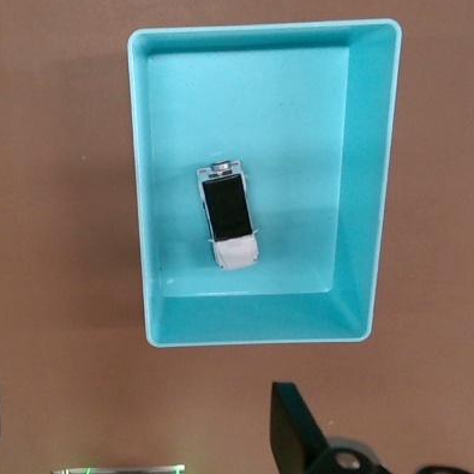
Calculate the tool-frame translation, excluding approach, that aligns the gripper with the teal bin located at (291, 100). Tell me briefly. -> Move 5.9 in right and 6.2 in up.
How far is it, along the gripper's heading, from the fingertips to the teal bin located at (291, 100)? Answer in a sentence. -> The approach depth from the fingertips to the teal bin located at (291, 100) is about 14.7 in.
